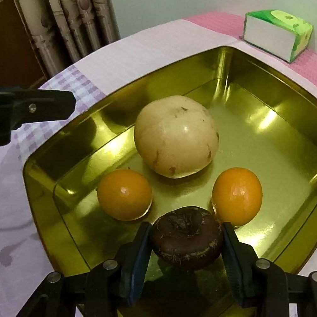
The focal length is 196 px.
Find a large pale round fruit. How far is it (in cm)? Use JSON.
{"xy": [175, 135], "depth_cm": 12.2}
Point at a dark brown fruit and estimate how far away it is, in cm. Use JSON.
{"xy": [186, 241], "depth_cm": 9.5}
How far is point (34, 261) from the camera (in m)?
0.127
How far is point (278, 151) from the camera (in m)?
0.168
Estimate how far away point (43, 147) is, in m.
0.121
